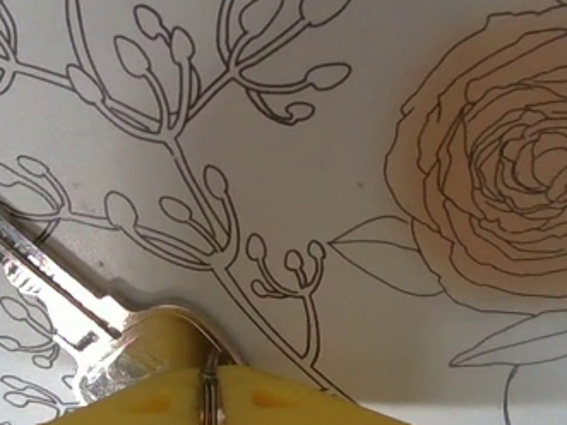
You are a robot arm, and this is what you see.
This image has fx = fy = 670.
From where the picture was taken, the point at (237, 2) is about 76 mm away.
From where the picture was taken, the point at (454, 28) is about 77 mm away.
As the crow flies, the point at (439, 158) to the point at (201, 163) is 29 mm.
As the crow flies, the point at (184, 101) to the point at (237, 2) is 14 mm.
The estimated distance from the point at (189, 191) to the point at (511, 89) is 41 mm.
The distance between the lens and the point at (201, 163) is 85 mm.
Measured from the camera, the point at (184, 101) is 81 mm away.
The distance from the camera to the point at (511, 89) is 80 mm.
